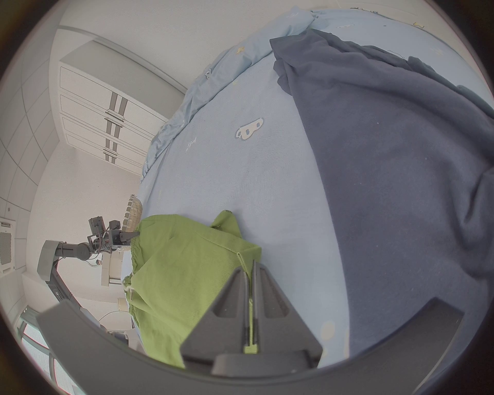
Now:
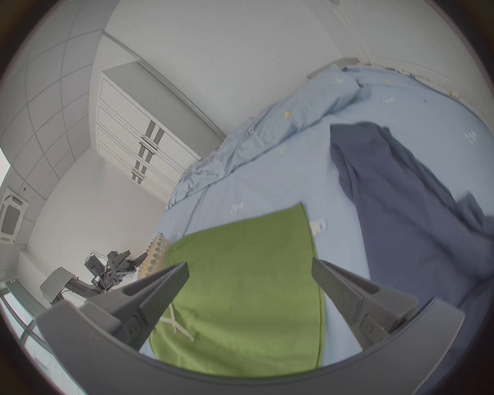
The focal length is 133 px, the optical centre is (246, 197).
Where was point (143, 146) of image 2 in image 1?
[109, 122]
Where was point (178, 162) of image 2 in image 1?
[148, 130]
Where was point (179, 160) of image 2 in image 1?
[148, 127]
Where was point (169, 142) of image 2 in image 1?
[135, 110]
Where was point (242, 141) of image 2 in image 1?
[199, 86]
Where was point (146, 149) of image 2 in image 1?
[112, 123]
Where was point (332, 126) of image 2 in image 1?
[271, 40]
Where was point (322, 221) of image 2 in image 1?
[260, 119]
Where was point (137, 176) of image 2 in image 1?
[110, 155]
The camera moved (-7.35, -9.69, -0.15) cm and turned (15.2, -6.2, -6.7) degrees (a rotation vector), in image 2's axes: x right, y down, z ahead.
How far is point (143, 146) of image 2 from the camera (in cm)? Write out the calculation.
In image 1: (109, 122)
Lens distortion: too large to triangulate
Depth: about 126.7 cm
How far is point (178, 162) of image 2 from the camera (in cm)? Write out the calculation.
In image 1: (148, 130)
Lens distortion: too large to triangulate
Depth: about 141.0 cm
